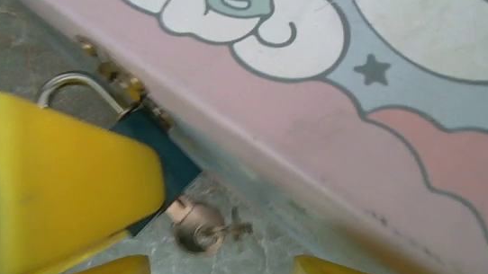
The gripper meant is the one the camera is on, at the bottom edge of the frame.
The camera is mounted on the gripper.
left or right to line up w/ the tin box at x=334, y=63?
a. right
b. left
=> a
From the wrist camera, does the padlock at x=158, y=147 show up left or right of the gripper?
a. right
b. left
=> b
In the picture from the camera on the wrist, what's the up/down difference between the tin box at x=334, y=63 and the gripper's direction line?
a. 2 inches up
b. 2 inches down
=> a
